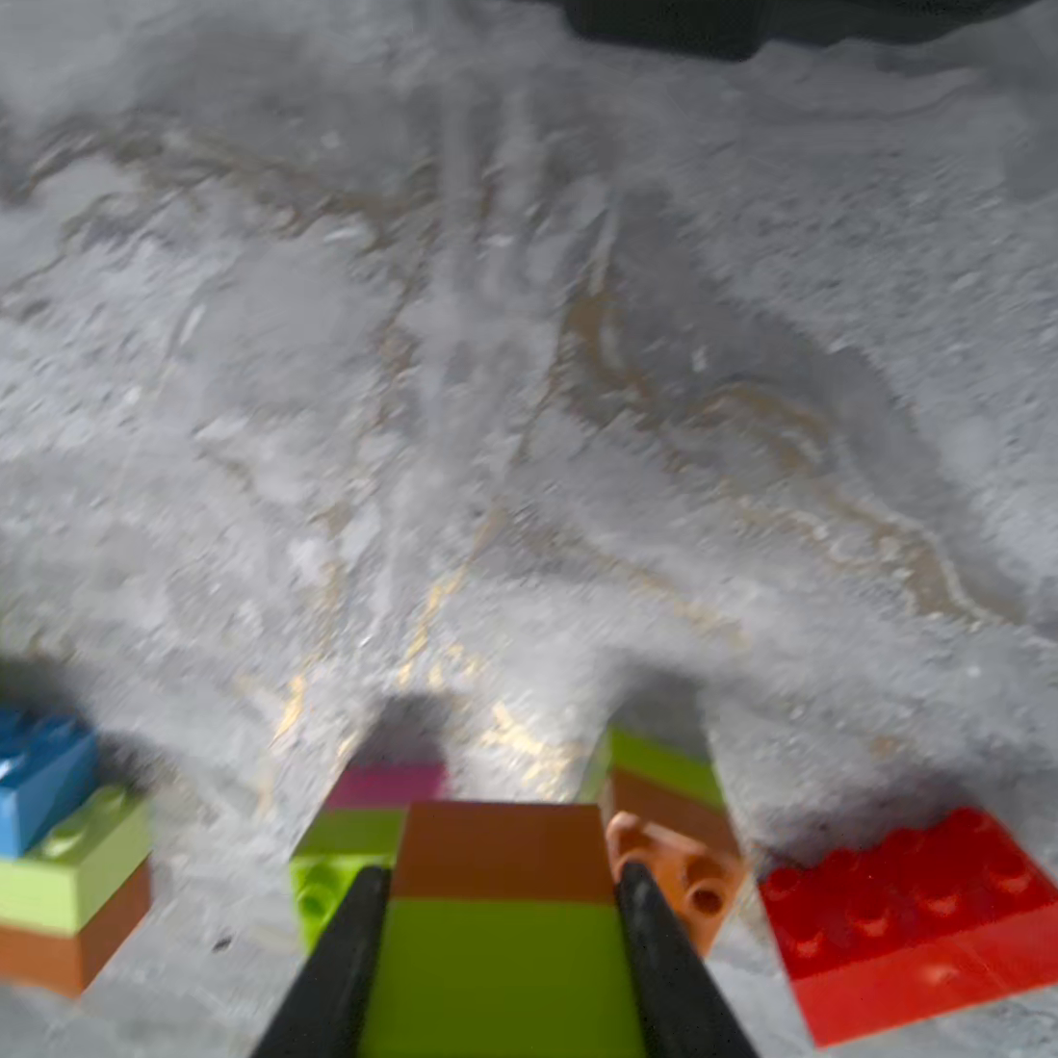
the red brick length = 2.5 inches
